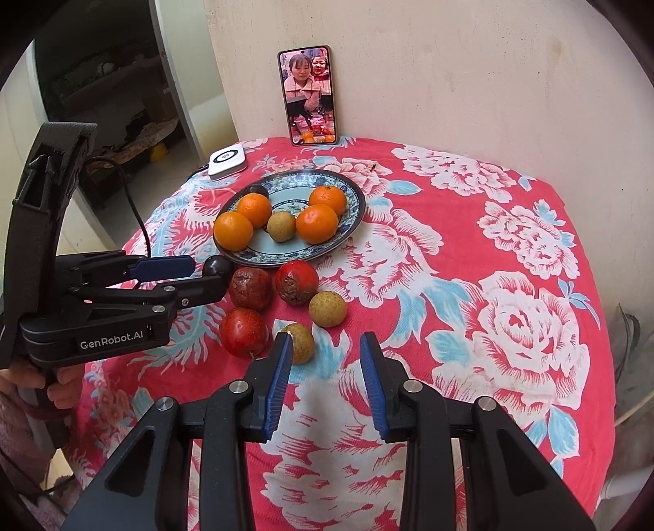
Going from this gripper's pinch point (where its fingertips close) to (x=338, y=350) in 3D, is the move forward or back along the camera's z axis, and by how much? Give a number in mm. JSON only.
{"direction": "forward", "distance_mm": 25}

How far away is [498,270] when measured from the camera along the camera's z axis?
178 mm

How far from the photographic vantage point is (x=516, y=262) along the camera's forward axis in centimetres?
18.1

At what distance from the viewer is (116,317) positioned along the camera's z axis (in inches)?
3.22

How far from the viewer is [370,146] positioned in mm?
329

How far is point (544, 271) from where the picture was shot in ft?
0.555

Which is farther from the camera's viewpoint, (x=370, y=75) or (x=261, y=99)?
(x=261, y=99)

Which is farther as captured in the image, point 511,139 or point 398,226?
point 511,139

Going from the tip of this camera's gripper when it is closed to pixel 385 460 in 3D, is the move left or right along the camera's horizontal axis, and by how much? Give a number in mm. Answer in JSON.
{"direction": "right", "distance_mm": 30}

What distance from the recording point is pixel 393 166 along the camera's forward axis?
0.953 ft

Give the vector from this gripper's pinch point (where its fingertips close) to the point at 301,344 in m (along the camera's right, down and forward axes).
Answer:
(-0.017, 0.004, 0.012)

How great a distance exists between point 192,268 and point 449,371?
212 mm

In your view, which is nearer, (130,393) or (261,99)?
(130,393)

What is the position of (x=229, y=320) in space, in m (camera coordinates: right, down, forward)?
(-0.061, 0.029, 0.146)

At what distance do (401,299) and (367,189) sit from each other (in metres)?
0.141

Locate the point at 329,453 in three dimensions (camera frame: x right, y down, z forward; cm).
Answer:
(0.1, 9.9, 11.5)

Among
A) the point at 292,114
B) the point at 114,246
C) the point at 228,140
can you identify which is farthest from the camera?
the point at 228,140

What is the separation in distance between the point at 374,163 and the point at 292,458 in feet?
1.022

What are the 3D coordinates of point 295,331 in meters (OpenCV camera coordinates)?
(-0.019, 0.033, 0.145)

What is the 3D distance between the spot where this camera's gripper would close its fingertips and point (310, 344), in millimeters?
20

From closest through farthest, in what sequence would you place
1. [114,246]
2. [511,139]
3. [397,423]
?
[397,423] < [511,139] < [114,246]

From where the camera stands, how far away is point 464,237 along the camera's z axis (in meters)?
0.205

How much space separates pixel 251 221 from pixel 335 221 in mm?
79

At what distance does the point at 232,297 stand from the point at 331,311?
0.070m

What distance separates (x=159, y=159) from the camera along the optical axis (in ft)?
6.927

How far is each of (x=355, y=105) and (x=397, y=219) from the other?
212mm

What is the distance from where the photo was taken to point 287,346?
0.110 metres
